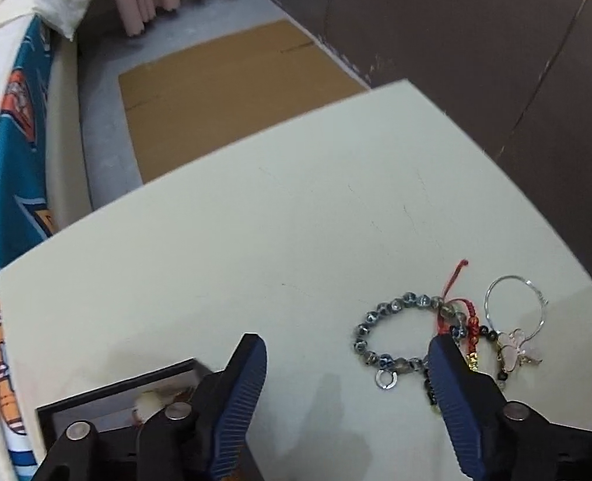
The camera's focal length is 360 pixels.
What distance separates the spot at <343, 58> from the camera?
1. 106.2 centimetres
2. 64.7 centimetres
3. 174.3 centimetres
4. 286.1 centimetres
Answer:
1
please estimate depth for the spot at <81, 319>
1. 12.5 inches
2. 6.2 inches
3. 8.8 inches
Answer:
3
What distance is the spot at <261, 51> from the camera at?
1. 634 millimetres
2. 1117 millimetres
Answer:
2
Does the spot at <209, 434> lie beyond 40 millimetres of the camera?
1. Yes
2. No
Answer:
1
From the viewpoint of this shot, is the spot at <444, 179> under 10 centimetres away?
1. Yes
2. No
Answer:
2
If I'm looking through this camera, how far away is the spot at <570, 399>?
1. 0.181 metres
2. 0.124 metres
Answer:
1
